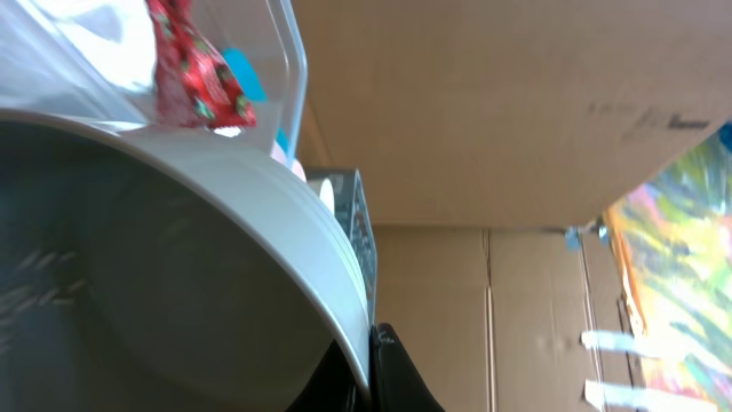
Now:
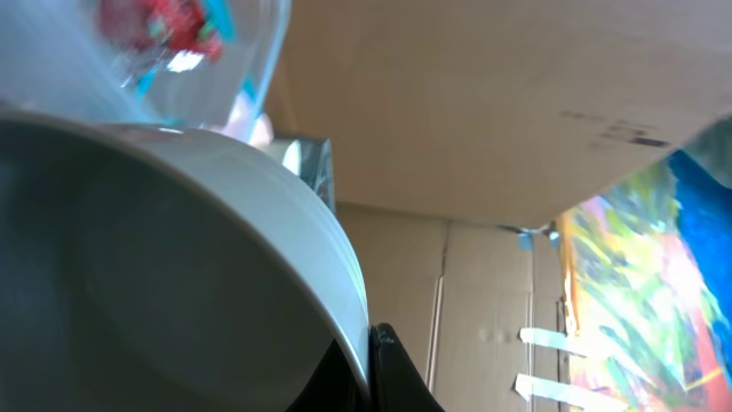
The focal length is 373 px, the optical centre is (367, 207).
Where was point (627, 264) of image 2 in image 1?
[690, 253]
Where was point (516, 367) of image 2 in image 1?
[583, 376]
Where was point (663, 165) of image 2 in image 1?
[715, 142]
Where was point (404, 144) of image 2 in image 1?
[432, 162]
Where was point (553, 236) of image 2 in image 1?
[602, 232]
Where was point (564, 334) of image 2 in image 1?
[631, 335]
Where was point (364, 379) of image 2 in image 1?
on the gripper
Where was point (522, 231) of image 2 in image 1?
[567, 231]
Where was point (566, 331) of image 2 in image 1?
[633, 331]
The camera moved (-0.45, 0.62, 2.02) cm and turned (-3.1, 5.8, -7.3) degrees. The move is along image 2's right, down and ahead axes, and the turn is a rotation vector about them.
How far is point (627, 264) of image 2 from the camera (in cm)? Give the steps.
Match in image 1: (690, 253)
Lens distortion: small
Corrected for the turn = (690, 253) rotated by (3.1, -5.8, 7.3) degrees = (621, 265)
Disparity in x = 621 - 627 = -6 px, too small to triangulate
Depth ≈ 124.8 cm
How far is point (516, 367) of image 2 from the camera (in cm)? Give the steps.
Match in image 1: (583, 376)
Lens distortion: small
Corrected for the turn = (583, 376) rotated by (3.1, -5.8, 7.3) degrees = (511, 367)
Disparity in x = 511 - 516 = -5 px, too small to triangulate
Depth ≈ 115.4 cm
